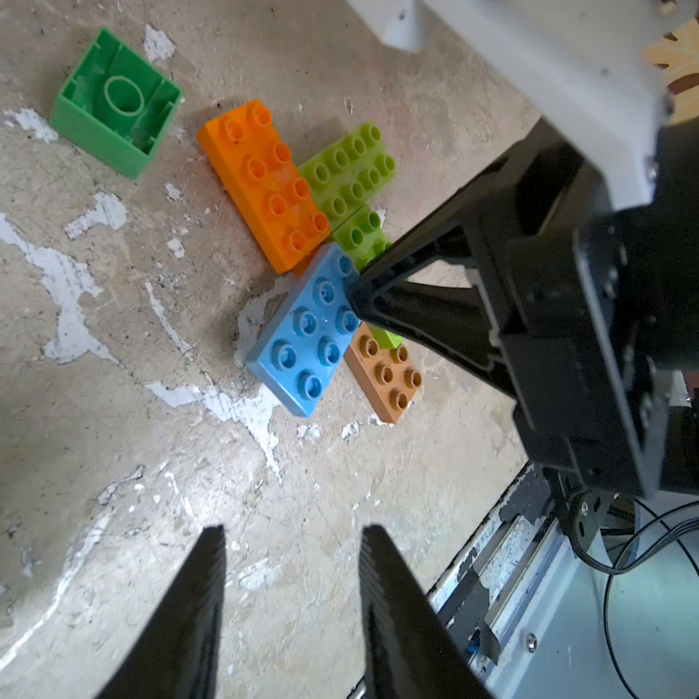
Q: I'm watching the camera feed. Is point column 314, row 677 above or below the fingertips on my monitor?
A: Below.
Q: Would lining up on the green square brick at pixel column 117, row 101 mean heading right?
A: No.
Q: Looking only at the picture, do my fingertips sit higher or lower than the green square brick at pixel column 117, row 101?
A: Lower.
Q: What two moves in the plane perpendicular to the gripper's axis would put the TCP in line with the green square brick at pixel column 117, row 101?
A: 6.3cm left and 8.0cm up.
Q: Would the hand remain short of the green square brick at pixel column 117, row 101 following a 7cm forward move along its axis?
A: Yes.
